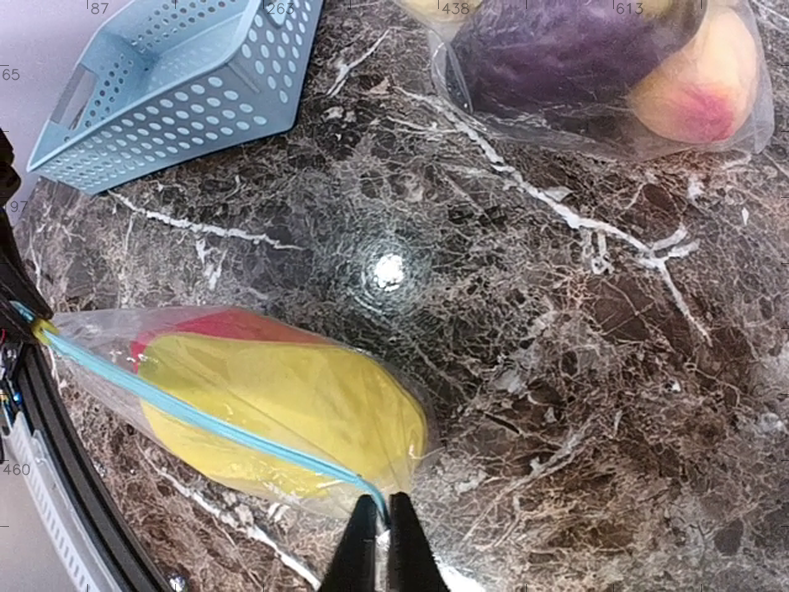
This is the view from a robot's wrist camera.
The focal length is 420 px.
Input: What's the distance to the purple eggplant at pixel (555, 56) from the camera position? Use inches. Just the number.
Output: 4.9
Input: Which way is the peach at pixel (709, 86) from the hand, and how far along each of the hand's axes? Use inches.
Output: right: 5.1, then up: 4.4, then forward: 3.2
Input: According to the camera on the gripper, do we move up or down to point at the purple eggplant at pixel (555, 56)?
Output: up
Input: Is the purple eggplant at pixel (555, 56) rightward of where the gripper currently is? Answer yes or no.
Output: yes
